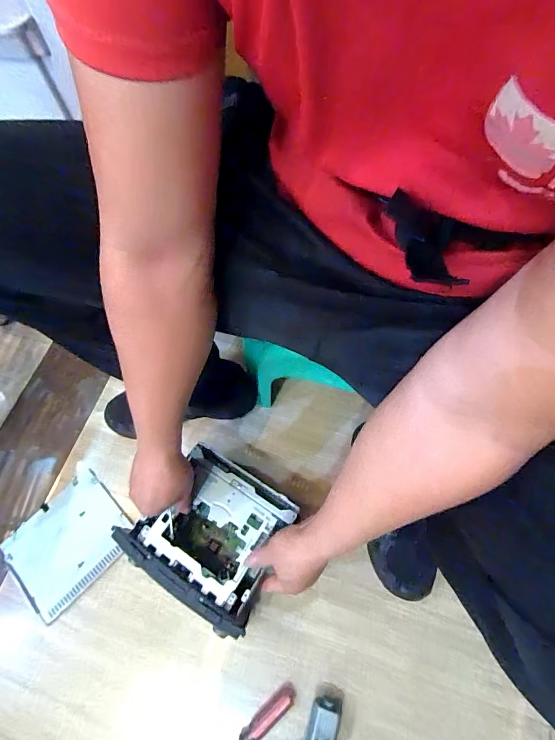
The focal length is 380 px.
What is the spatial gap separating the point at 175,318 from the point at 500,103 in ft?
0.868

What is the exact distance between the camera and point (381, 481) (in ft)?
0.993

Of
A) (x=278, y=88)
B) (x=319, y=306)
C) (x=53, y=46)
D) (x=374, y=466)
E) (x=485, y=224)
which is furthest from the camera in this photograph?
(x=53, y=46)

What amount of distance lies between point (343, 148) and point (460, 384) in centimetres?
16.7

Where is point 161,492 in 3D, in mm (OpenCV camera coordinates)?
(-135, 143, 439)

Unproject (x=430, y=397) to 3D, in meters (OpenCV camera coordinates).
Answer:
(0.104, 0.019, 0.257)

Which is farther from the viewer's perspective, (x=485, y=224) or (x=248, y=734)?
(x=248, y=734)

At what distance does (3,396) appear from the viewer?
70.7cm

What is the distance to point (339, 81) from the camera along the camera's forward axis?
0.202 meters

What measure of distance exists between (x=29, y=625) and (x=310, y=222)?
682mm

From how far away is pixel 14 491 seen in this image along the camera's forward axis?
0.645 metres

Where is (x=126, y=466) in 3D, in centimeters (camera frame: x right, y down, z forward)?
(-26.8, 17.1, 66.8)

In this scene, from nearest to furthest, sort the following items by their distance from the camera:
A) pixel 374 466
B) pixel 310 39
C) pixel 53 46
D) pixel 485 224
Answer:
pixel 310 39 → pixel 485 224 → pixel 374 466 → pixel 53 46

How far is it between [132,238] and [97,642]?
1.907 feet

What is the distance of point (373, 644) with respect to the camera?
53.8 centimetres

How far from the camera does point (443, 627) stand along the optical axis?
0.540m

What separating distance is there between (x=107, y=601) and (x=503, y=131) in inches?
27.60

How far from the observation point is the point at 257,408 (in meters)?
0.684

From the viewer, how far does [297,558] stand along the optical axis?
0.396m

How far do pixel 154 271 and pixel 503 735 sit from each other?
0.716m

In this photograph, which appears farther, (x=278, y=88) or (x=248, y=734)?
(x=248, y=734)

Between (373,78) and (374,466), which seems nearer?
(373,78)

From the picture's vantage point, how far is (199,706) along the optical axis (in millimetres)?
512
